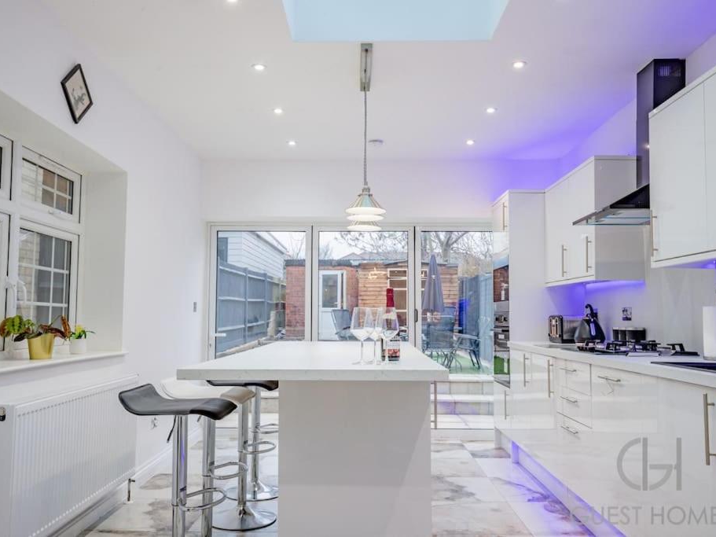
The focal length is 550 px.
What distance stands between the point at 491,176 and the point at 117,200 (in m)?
3.41

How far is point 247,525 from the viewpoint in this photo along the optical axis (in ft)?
9.75

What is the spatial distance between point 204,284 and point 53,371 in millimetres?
2764

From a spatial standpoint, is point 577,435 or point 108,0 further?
point 577,435

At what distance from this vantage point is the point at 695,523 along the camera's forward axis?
2022 mm

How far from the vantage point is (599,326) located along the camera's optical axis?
4.08m

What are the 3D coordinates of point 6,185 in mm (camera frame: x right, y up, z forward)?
(-1801, 423, 2808)

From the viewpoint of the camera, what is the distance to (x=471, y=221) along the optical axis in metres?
5.47

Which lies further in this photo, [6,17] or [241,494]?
[241,494]

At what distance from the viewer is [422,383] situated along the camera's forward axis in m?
2.21

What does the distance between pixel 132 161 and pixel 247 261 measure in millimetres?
2127

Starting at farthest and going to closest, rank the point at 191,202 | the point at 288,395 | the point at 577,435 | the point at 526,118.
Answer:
1. the point at 191,202
2. the point at 526,118
3. the point at 577,435
4. the point at 288,395

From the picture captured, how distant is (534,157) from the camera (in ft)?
17.5

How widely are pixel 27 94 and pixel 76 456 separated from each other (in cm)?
177

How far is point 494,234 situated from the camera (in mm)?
5103

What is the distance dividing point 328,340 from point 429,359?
3271 mm

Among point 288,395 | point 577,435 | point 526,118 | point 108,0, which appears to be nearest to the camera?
point 288,395

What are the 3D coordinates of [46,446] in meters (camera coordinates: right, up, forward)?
(-1.43, -0.82, 2.52)

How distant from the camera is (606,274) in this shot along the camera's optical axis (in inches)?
141

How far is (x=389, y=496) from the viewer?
2.14m

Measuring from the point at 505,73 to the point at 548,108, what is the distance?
30.1 inches

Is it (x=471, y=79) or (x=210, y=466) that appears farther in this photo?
(x=471, y=79)

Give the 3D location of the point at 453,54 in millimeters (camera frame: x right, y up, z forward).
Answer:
(547, 1221, 3172)
